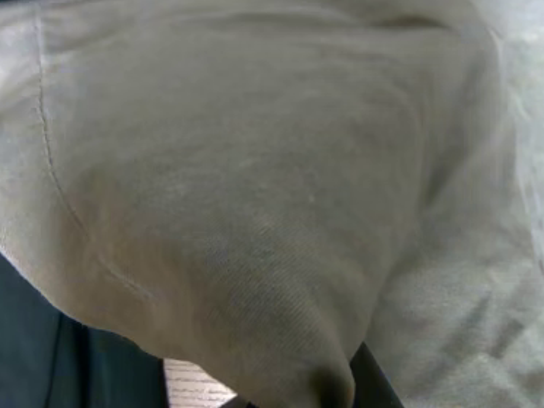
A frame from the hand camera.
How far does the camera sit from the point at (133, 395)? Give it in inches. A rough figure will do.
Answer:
10in.
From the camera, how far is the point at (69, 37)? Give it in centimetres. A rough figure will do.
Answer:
24cm.
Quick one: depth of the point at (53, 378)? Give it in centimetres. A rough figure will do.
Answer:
24cm.
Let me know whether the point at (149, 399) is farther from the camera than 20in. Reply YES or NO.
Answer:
NO.
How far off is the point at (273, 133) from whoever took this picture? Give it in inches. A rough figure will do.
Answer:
9in.
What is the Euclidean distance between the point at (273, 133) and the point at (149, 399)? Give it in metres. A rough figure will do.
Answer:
0.15m.
